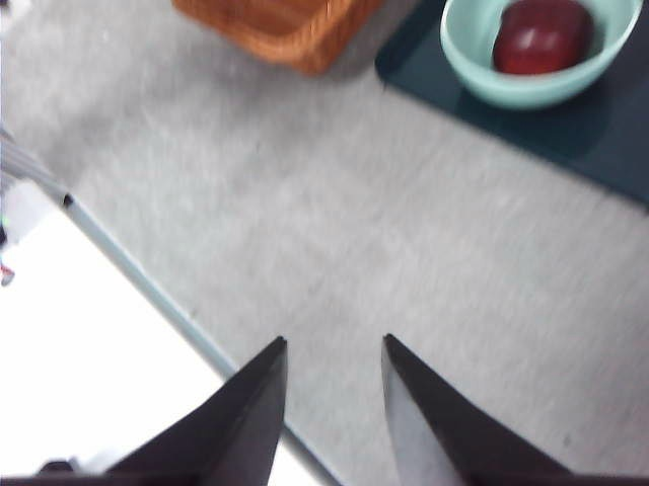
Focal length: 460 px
Suppose the picture is rotated 270 degrees counterclockwise. Is the teal bowl near column 470, row 27 then in the top or bottom half?
A. top B. bottom
B
From which side should air be blown at the teal bowl near column 470, row 27 to move it away from the photo's middle, right or left?
A. right B. left
B
